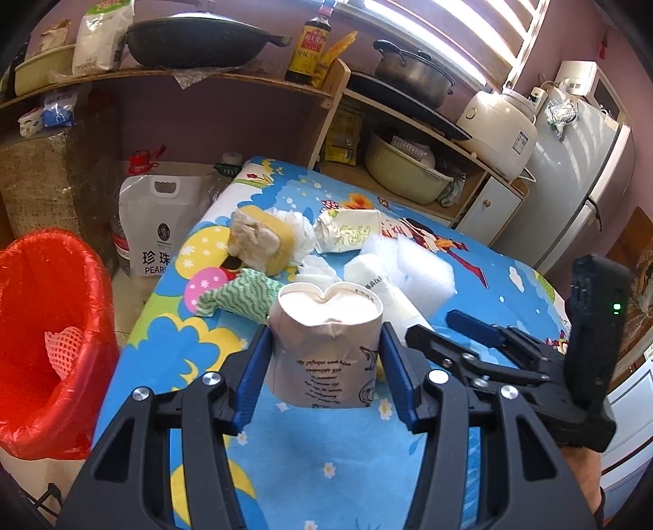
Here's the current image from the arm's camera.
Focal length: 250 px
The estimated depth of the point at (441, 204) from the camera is 743 millimeters.
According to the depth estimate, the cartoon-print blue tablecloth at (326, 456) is 148 millimeters from the camera.
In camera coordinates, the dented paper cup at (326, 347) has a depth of 104 millimeters.
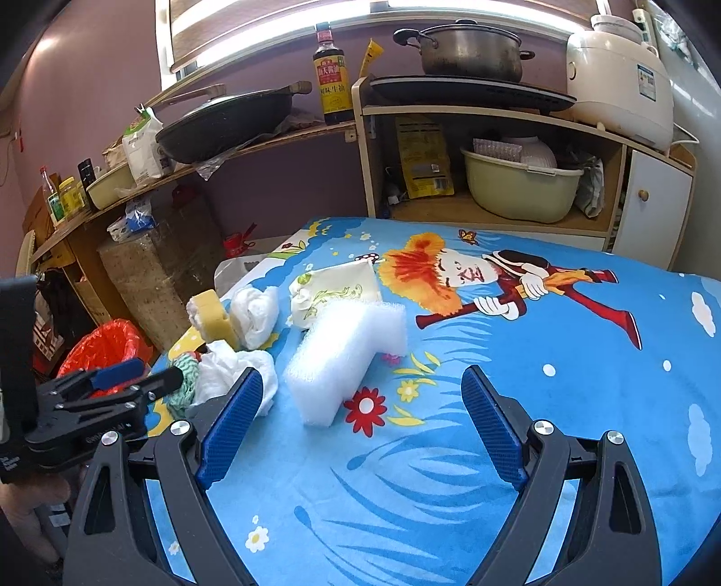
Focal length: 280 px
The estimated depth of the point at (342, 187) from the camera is 748 millimeters.
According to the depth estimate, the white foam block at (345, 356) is 181 millimeters from the camera.
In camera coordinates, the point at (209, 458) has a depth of 62 millimeters.
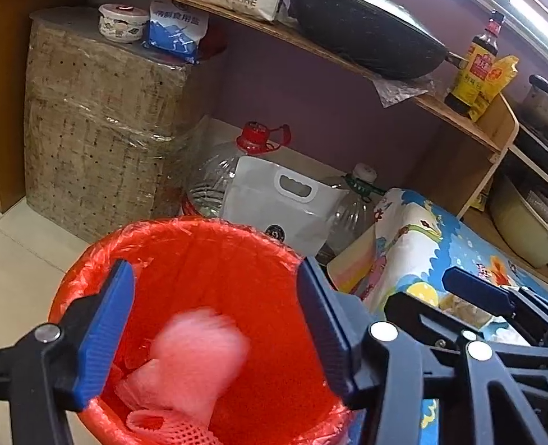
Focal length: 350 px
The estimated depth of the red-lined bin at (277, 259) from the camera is 376 millimeters.
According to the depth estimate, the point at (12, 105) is 610 millimeters from the camera.
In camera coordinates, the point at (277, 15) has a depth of 542 millimeters.
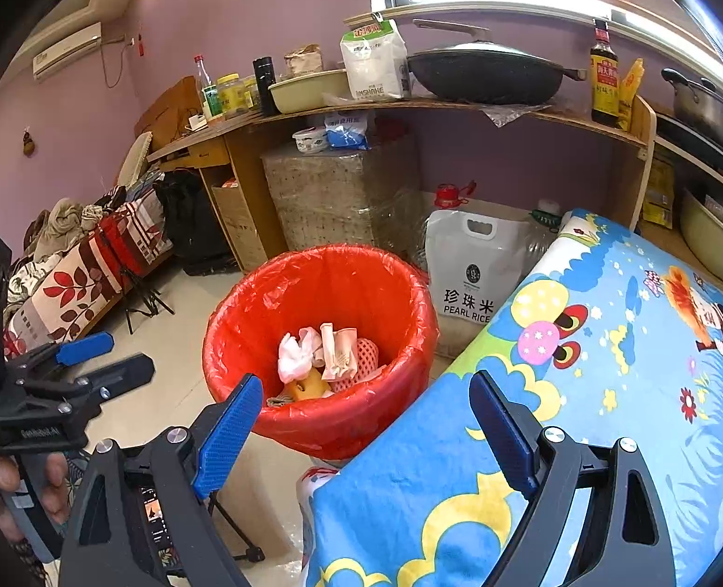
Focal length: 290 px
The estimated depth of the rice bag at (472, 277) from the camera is 675 millimeters.
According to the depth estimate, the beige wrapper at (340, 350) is 418 millimeters from the camera.
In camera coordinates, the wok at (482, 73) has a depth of 342 millimeters.
